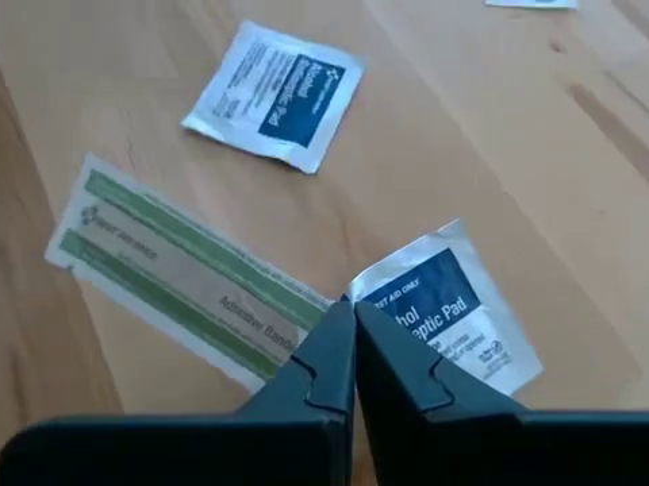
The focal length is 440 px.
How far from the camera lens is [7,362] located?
0.406 ft

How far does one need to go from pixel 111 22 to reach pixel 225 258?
0.110 metres

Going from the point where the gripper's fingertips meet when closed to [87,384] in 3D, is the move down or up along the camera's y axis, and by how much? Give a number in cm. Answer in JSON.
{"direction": "down", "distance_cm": 2.1}

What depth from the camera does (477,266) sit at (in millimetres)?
137

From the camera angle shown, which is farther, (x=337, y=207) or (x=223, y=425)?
(x=337, y=207)

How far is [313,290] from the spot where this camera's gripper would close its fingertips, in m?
0.027

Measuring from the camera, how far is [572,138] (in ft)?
0.507

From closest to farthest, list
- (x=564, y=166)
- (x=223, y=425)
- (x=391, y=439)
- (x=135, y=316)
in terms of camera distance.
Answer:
(x=223, y=425), (x=391, y=439), (x=135, y=316), (x=564, y=166)

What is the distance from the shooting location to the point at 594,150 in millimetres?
153

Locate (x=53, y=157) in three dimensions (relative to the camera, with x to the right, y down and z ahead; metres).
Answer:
(-0.093, -0.029, 0.147)

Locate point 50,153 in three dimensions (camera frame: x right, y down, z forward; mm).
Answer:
(-94, -31, 148)

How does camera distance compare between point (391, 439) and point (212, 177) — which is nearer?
point (391, 439)

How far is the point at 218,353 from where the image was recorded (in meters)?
0.126

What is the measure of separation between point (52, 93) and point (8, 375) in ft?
0.325

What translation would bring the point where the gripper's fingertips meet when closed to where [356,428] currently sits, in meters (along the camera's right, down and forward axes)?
(0.000, 0.032, 0.010)

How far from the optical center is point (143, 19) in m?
0.169

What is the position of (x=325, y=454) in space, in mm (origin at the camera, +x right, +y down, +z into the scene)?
(0, 17, 35)

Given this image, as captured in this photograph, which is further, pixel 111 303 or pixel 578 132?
pixel 578 132

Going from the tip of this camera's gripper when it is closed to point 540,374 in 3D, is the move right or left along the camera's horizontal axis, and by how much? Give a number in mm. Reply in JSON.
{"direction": "right", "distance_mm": 53}

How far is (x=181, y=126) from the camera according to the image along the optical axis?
153 mm

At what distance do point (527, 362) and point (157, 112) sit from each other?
0.146 meters

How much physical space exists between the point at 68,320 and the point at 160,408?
0.039 metres

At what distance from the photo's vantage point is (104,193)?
0.469ft

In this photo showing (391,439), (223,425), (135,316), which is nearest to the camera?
(223,425)

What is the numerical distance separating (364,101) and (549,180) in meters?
0.069

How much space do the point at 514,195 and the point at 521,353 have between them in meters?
0.052

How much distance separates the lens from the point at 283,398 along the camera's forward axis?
6.0 cm
